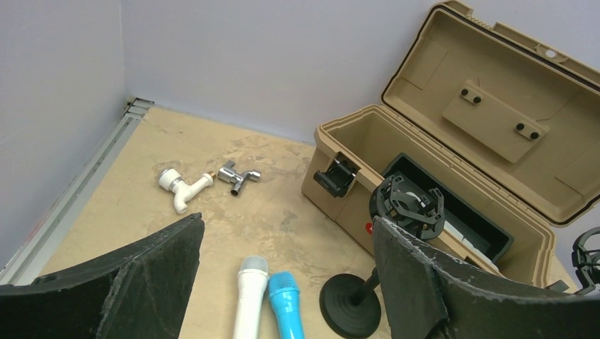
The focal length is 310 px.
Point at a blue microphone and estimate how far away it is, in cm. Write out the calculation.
Location: (284, 292)
Edges: (272, 307), (298, 304)
Size in the image = sqrt((298 - 272)^2 + (307 - 304)^2) = 26 px
Physical size ≈ 4.0 cm
Depth = focal length * physical size / size in the image = 310 * 4.0 / 26 = 47.7 cm
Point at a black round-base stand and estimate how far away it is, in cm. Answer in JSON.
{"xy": [349, 300], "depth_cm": 50.6}
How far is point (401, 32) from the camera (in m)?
0.64
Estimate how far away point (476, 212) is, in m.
0.62
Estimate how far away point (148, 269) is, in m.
0.09
